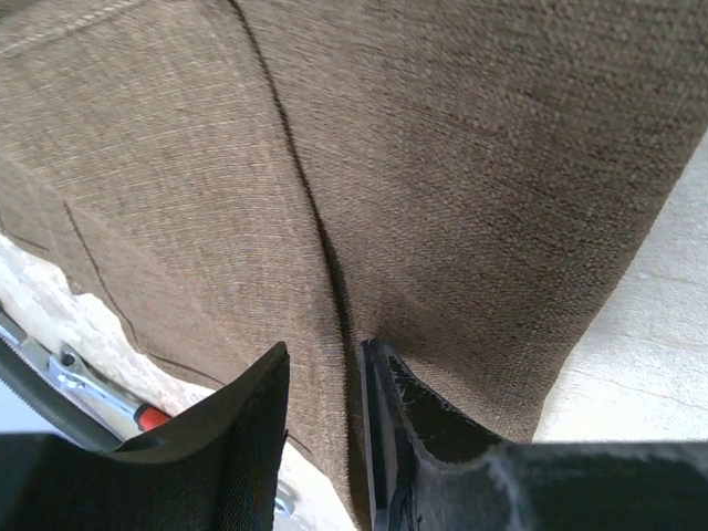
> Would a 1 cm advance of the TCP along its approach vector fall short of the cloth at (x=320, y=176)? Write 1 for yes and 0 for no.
1
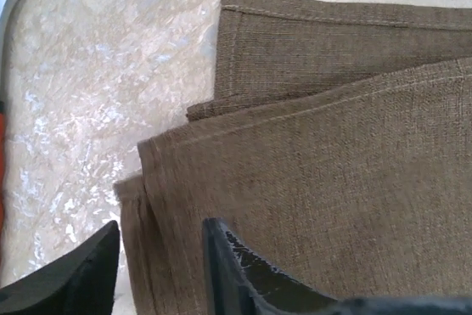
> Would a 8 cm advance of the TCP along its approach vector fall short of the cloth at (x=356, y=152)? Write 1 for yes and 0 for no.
0
